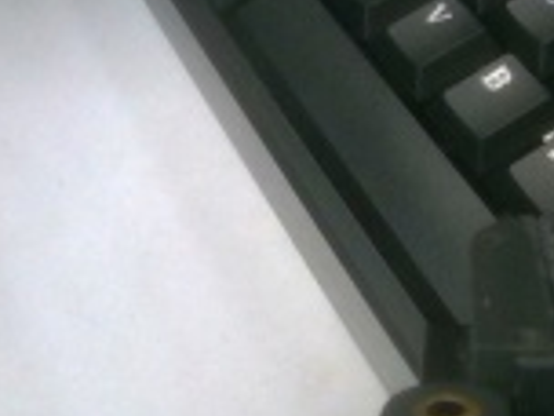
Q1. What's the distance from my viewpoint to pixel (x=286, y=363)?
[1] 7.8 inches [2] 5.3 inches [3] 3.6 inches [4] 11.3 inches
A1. 2

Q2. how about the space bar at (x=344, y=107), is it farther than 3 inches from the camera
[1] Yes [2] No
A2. 1

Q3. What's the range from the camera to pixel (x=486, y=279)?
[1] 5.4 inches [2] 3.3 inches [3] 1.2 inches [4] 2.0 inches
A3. 2

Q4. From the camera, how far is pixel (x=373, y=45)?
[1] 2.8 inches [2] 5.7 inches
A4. 2

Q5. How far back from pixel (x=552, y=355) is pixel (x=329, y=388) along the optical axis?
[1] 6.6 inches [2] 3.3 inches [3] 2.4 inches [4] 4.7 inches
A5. 3

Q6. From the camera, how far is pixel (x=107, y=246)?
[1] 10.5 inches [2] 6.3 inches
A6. 2

